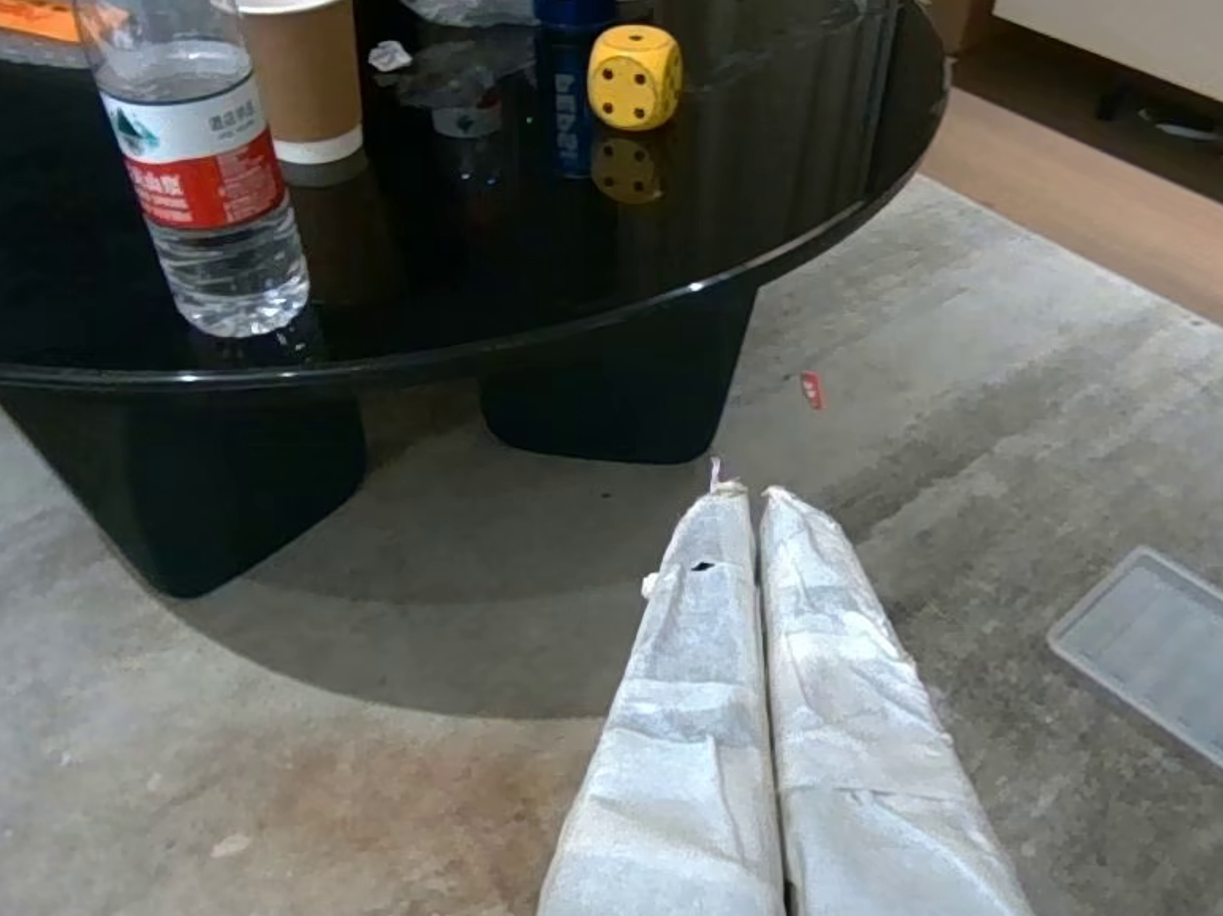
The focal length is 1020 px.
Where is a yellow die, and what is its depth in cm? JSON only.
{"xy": [635, 56], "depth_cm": 62.5}
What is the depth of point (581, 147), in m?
0.646
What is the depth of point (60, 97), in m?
0.687
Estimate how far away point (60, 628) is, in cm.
91.8
